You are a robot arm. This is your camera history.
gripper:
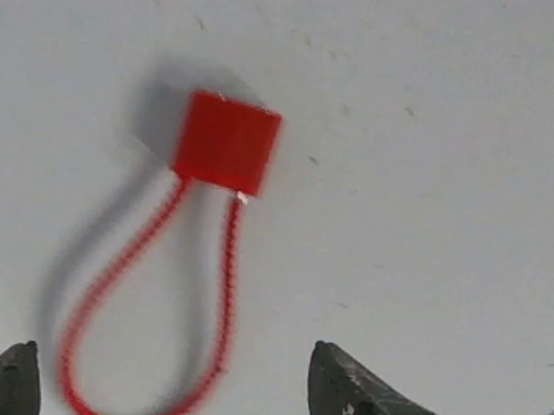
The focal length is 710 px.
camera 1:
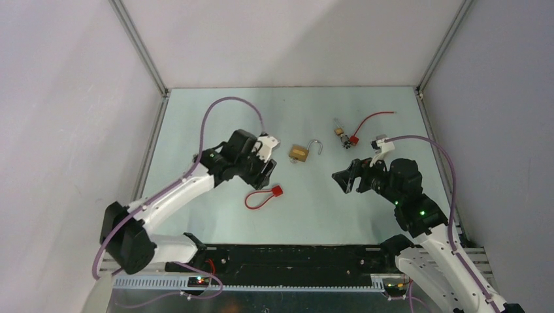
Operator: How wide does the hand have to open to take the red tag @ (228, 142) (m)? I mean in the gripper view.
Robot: 0.034 metres
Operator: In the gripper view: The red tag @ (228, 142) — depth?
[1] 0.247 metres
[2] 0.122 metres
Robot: 1
